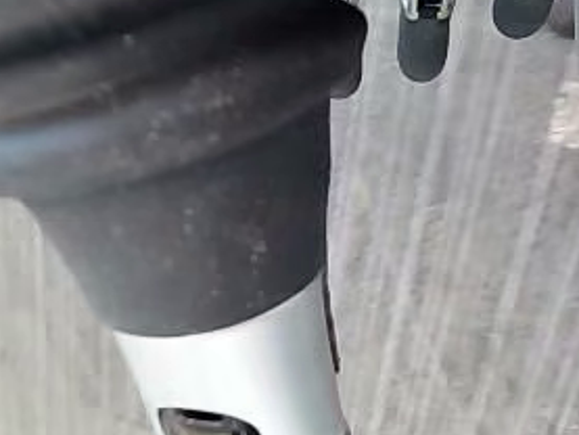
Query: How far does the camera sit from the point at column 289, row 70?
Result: Approximately 6.0 cm
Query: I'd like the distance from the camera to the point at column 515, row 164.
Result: Approximately 58.3 cm
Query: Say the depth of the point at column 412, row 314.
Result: Approximately 64.3 cm
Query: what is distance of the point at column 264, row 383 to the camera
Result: Approximately 6.6 cm
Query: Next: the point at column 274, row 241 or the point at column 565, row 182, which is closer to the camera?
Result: The point at column 274, row 241
